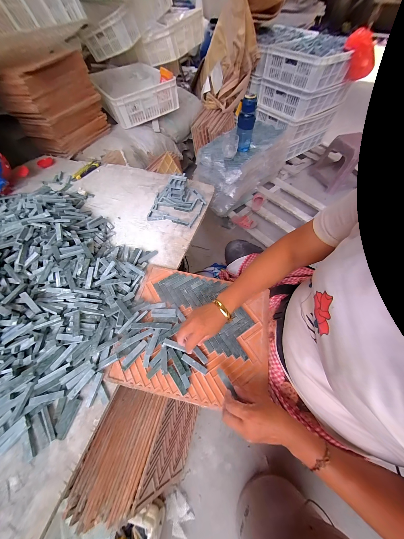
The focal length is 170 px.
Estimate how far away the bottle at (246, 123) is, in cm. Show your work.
Endpoints: (249, 94), (242, 152)
Real size ≈ 29.3 cm
Size in pixels = sqrt((249 - 242)^2 + (152 - 94)^2) = 58 px
Distance from the camera = focal length * real size / size in pixels = 170 * 29.3 / 58 = 85.9 cm
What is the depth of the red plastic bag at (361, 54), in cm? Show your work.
Endpoints: (358, 28), (361, 79)
Real size ≈ 27.3 cm
Size in pixels = sqrt((361 - 358)^2 + (79 - 28)^2) = 51 px
Distance from the camera = focal length * real size / size in pixels = 170 * 27.3 / 51 = 91.0 cm
